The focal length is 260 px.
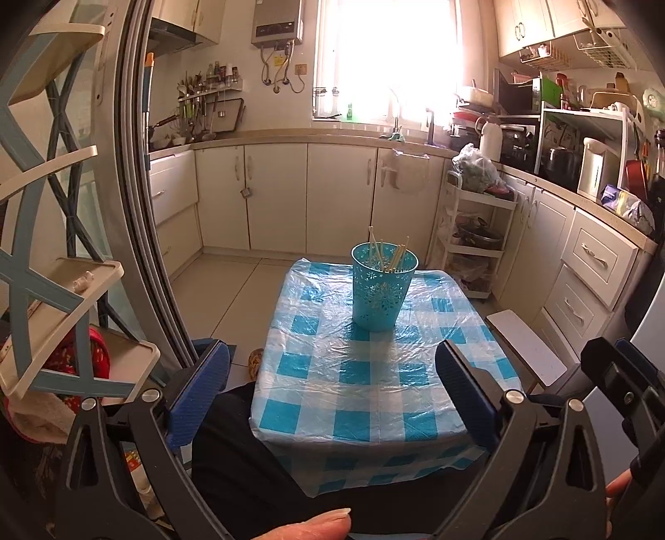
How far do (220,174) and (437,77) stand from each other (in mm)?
1706

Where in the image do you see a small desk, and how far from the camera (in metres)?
(374,399), 0.387 metres

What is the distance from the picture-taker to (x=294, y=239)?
5.043 ft

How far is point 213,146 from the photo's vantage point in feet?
4.144

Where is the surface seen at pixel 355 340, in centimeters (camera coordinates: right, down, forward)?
(5.3, 14.5, 51.3)

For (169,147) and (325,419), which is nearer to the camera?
(325,419)

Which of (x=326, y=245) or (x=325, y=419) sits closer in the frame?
(x=325, y=419)

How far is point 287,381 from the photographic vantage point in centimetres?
41.1

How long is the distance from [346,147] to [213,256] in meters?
1.120

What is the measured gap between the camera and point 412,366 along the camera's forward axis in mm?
451

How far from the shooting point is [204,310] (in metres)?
1.185

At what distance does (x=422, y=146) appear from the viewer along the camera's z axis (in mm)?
1159

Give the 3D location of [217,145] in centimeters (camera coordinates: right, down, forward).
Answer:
(-65.3, -72.4, 125.9)

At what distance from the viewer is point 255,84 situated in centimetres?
147.0

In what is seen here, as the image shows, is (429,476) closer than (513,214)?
Yes

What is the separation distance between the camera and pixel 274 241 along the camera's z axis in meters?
1.558

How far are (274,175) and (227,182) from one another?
30.6cm

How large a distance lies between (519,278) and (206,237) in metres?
1.871
